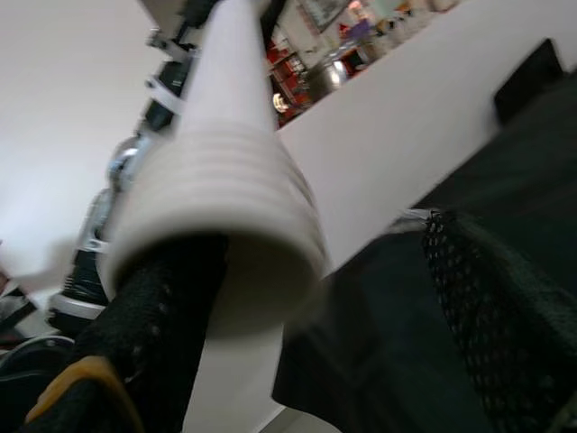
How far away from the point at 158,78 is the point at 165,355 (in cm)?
34.1

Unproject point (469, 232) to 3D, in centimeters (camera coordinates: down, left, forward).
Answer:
(0.4, -3.9, 7.9)

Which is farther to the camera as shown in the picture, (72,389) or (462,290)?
(462,290)

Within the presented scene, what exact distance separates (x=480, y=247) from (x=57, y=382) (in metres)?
0.08

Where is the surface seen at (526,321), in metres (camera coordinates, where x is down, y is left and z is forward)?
(0.018, -0.039, 0.060)

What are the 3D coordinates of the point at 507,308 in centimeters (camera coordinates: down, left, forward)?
(1.7, -3.9, 6.4)

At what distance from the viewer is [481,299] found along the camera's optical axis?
7.1 centimetres

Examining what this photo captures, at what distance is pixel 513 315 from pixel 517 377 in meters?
0.01

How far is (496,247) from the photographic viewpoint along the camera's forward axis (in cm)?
7.2

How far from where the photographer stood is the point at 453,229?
0.275 ft

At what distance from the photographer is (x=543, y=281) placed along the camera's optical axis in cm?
6.3

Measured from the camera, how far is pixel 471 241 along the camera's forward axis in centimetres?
7.6

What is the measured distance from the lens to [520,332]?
0.202 ft

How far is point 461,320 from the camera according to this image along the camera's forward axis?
0.08 meters

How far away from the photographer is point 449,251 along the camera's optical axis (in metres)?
0.08

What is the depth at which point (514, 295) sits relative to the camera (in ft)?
0.21

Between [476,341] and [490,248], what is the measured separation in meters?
0.02
